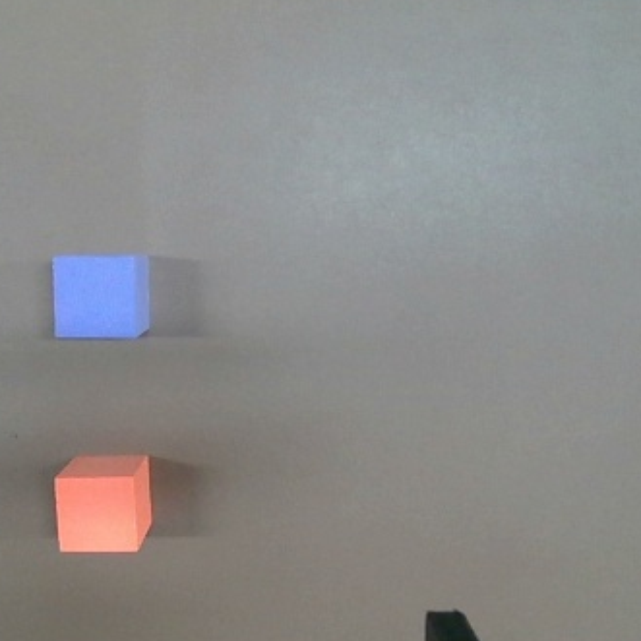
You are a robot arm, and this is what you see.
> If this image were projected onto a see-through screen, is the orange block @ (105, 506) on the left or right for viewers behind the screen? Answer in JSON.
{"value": "right"}
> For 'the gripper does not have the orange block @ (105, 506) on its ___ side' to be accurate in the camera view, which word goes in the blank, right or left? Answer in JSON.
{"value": "right"}
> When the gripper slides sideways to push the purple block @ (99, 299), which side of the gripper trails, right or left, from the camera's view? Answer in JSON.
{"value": "right"}
